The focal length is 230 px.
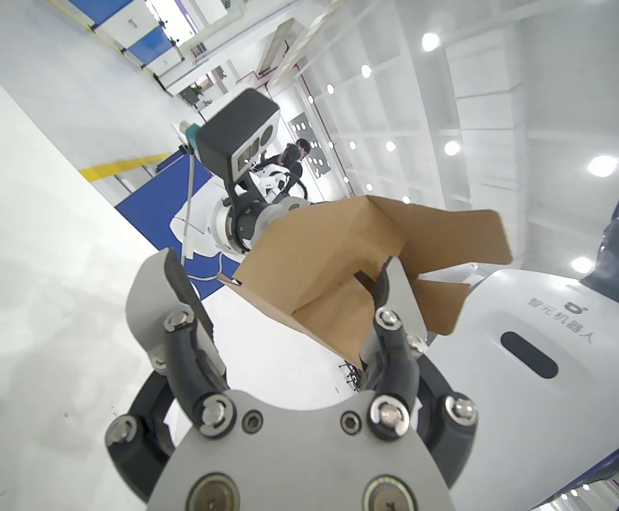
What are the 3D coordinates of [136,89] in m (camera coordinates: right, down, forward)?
(-2.947, -3.065, 3.864)

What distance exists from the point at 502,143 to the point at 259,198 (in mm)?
5810

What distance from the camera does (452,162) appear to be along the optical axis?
533.6cm

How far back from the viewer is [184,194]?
3.359 ft

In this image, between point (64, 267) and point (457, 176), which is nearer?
point (64, 267)

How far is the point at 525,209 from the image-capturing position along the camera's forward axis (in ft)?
14.684

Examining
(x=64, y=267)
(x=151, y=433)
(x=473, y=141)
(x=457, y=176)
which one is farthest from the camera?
(x=457, y=176)

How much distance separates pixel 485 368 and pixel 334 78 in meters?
8.390

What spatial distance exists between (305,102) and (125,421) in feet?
30.379

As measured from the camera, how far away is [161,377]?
0.272 ft

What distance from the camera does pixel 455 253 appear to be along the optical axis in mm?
128

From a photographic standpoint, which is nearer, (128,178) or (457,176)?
(128,178)

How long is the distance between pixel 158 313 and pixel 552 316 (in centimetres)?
40.4

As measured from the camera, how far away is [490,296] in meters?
0.340

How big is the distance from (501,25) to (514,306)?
5.305 m

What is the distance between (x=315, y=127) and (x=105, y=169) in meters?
7.487

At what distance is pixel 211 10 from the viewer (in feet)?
15.996

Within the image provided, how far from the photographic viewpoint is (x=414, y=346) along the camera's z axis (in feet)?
0.272

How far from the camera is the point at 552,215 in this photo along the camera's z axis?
12.978 feet

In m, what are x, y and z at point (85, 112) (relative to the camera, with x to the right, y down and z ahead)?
(-2.034, -1.408, 2.002)

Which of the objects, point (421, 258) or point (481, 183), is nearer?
point (421, 258)

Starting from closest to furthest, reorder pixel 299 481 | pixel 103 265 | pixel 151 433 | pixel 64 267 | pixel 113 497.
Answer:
pixel 299 481
pixel 151 433
pixel 113 497
pixel 64 267
pixel 103 265

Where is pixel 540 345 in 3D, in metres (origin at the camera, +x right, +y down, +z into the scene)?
(0.289, 0.102, 0.258)
